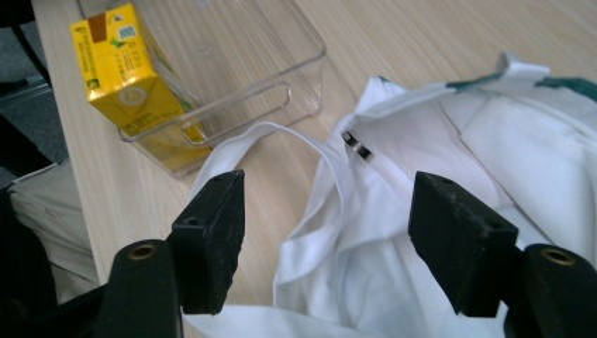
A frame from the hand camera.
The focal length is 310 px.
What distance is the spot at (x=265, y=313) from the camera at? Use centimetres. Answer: That's 18.1 centimetres.
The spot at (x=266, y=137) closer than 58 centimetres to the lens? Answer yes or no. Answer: Yes
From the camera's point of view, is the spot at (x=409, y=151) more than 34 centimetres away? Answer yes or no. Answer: No
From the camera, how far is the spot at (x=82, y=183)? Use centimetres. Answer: The depth is 27.2 centimetres.
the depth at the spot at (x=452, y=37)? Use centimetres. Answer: Depth: 30.9 centimetres.
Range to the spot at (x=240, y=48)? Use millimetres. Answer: 322 millimetres, roughly.
